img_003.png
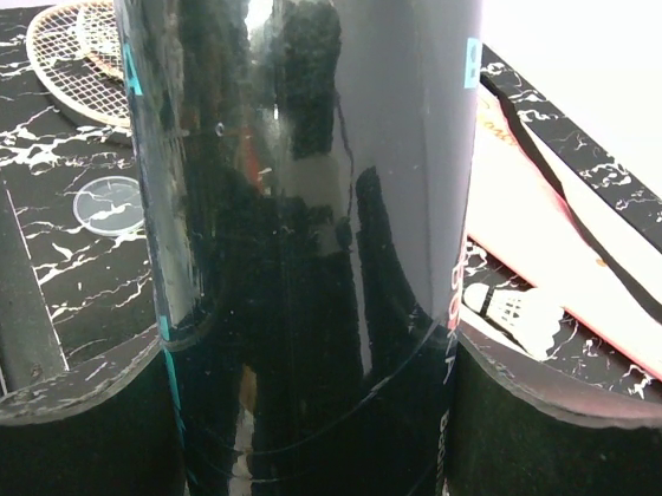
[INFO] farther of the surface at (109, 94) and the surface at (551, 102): the surface at (551, 102)
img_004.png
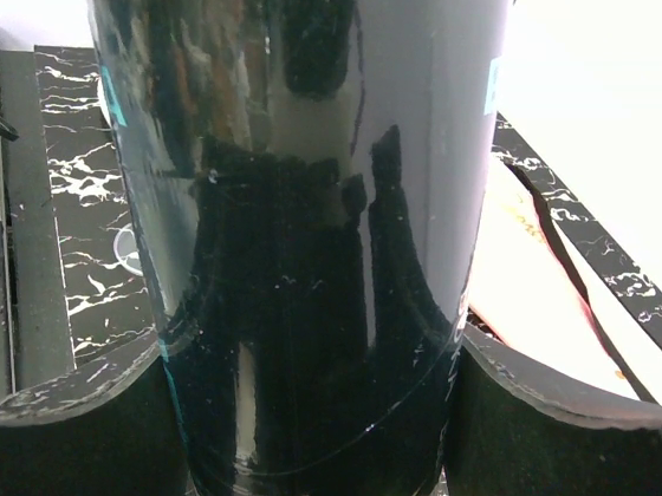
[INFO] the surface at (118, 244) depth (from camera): 17 in
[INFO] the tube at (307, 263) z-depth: 3 in
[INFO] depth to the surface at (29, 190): 17 in
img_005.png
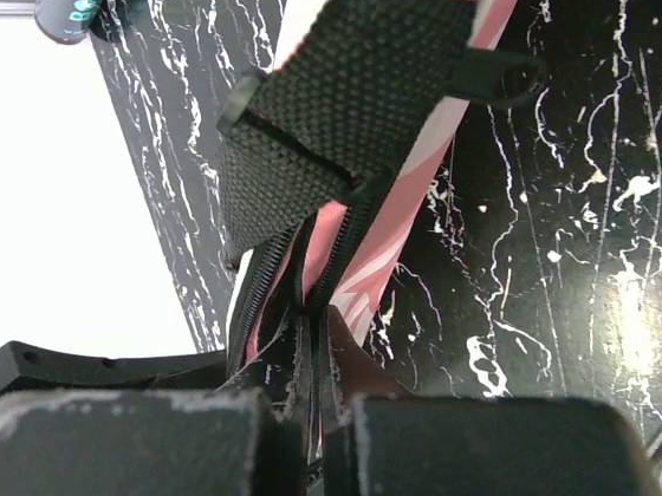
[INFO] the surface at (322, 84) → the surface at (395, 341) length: 13 in
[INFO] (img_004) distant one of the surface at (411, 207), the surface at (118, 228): the surface at (118, 228)
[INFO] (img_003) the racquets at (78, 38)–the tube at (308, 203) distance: 24 in
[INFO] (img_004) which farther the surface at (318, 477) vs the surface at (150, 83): the surface at (318, 477)
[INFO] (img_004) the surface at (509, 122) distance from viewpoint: 32 in
